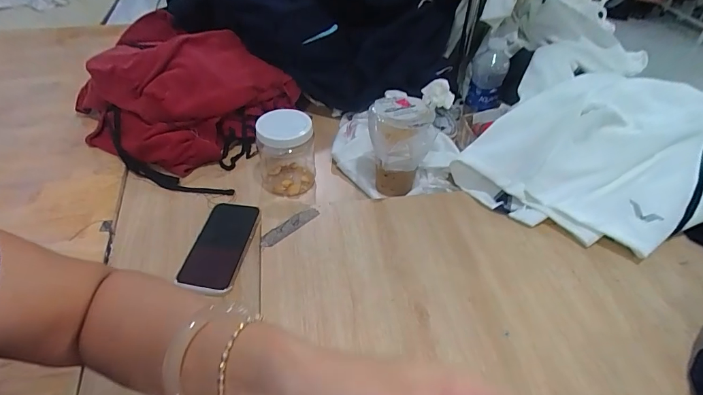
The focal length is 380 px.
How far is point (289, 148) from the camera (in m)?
0.629
